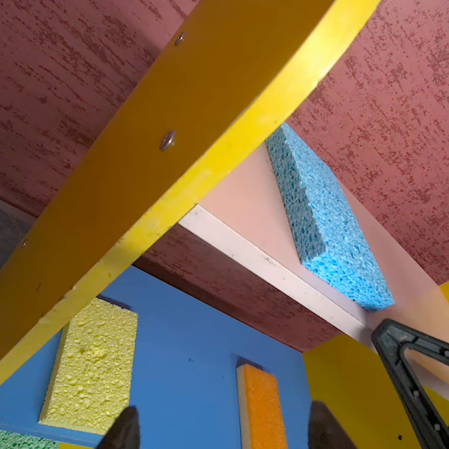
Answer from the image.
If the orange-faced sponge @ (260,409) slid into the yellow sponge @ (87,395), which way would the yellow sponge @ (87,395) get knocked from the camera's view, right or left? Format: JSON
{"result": "left"}
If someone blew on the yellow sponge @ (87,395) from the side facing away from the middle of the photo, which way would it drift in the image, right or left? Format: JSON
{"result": "right"}
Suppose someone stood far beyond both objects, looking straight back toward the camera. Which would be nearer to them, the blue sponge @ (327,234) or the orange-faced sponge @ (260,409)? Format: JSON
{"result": "the orange-faced sponge"}
